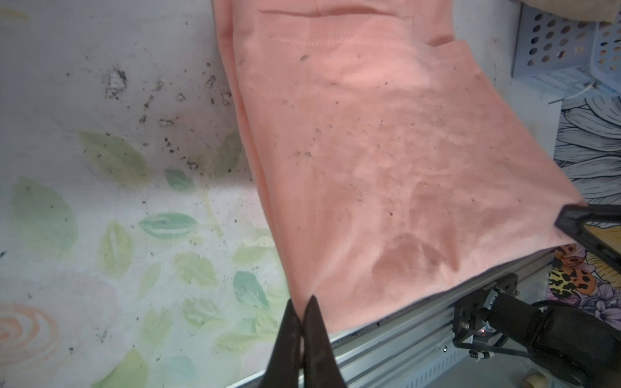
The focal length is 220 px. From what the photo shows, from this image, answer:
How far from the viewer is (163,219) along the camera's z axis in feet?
0.53

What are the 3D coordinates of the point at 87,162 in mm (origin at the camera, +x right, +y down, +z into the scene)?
(-138, -15, 140)

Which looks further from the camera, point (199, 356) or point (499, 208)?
point (199, 356)

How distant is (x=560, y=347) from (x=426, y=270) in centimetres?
39.3

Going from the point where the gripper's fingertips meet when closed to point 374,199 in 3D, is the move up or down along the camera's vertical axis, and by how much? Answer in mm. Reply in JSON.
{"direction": "up", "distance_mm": 44}

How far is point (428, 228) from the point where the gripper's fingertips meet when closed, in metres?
0.09

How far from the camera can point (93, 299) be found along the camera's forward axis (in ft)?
0.49

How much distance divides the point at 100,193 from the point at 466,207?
0.24 metres

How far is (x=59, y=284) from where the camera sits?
142mm

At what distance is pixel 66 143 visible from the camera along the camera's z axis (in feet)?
0.44

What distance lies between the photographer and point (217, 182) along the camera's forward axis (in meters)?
0.18

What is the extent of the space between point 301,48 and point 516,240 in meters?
0.19

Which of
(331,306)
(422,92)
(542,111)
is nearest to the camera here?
(331,306)

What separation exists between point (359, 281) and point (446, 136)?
0.433 ft

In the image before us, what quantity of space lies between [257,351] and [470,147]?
0.25m

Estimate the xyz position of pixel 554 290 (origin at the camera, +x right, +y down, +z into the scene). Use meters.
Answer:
(0.644, 0.246, 0.556)

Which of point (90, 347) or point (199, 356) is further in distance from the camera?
point (199, 356)

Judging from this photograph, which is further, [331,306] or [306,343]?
[331,306]

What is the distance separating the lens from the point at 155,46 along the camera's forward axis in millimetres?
147

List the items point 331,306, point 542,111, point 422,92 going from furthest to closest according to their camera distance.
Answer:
point 542,111 > point 422,92 > point 331,306

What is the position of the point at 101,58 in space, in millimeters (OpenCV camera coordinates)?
(-126, -75, 136)

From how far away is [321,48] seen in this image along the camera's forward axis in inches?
6.33

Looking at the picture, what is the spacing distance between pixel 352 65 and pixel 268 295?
200 millimetres

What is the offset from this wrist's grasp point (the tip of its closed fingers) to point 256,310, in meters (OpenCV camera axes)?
(-0.042, 0.058, 0.112)

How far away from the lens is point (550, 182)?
157 millimetres

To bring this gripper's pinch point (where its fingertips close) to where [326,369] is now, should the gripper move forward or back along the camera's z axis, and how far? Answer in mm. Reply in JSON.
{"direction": "back", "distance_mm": 34}

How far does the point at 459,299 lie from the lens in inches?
14.53
